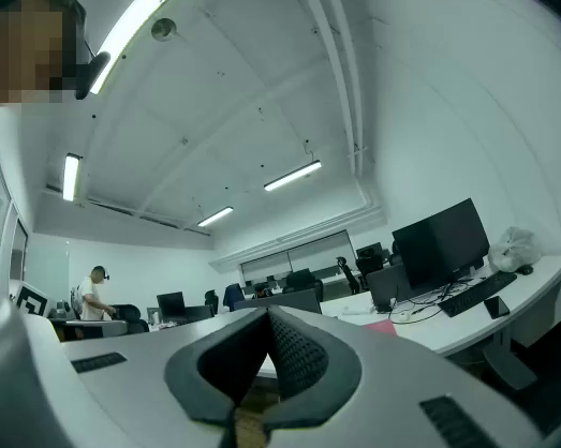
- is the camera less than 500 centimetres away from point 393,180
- Yes
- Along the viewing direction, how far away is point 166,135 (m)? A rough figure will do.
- Estimated at 2.07 metres.
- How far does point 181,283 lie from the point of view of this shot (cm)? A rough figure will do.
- 373 centimetres, roughly.
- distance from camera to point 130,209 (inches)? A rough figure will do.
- Estimated at 115 inches.
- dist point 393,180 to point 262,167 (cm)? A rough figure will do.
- 255 centimetres or so.
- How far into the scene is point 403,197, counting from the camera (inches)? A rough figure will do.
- That's 88 inches.
